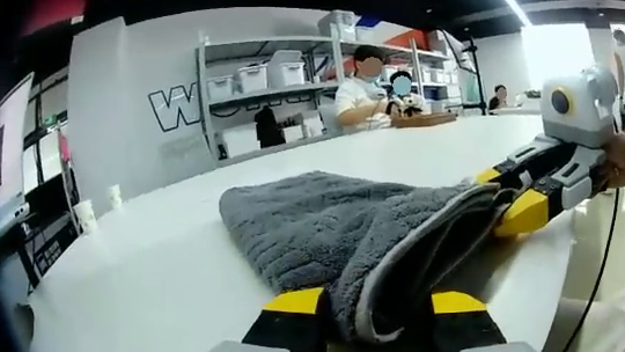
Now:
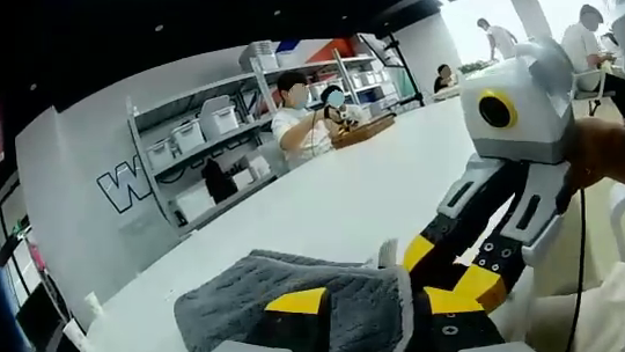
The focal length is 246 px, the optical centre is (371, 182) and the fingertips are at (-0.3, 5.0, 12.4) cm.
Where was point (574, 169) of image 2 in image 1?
[606, 158]
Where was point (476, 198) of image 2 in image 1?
[535, 157]
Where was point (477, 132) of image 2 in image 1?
[546, 115]
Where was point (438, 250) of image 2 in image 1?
[502, 179]
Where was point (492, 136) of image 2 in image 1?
[555, 119]
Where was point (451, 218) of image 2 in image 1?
[516, 163]
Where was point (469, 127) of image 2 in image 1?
[542, 111]
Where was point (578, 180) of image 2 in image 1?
[607, 170]
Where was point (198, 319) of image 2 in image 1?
[251, 204]
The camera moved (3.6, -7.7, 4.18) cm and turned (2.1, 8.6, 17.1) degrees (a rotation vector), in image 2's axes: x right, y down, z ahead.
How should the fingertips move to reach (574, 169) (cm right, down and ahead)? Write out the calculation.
Match in image 1: (606, 158)
Lens distortion: too large to triangulate
Depth by eye ≈ 13.6 cm
Right of the camera ≈ 15.1 cm
Down from the camera ≈ -1.0 cm
From the fingertips = (right, down, depth) - fingertips = (15.1, -1.0, 13.6) - (-0.3, 5.0, 12.4) = (15.4, -6.0, 1.2) cm
Would the fingertips close on that exact spot? no
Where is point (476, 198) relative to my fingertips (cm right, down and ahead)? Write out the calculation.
Match in image 1: (535, 157)
Lens distortion: too large to triangulate
Depth by eye ≈ 16.1 cm
Right of the camera ≈ 7.4 cm
Down from the camera ≈ 1.1 cm
From the fingertips = (right, down, depth) - fingertips = (7.4, 1.1, 16.1) - (-0.3, 5.0, 12.4) = (7.7, -3.9, 3.7) cm
Would the fingertips close on that exact spot? no
